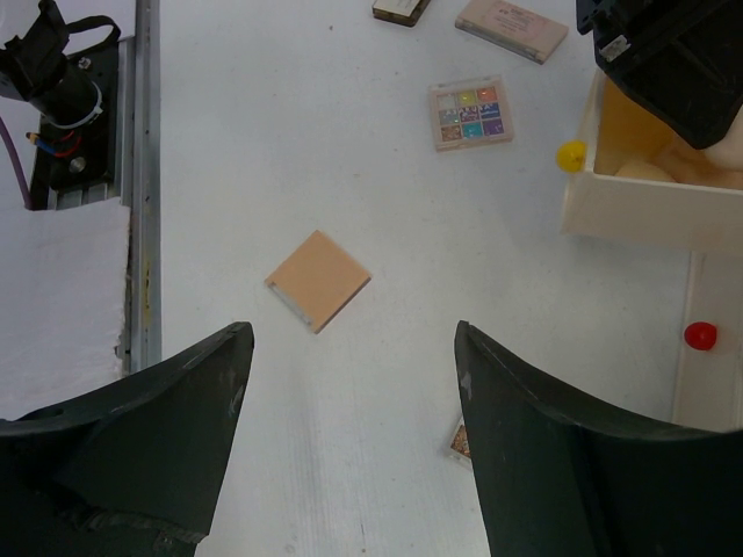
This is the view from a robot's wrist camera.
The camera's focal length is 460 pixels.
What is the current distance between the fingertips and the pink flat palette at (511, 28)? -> approx. 43.2cm
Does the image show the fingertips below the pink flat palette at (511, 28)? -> yes
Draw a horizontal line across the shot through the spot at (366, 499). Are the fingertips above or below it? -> above
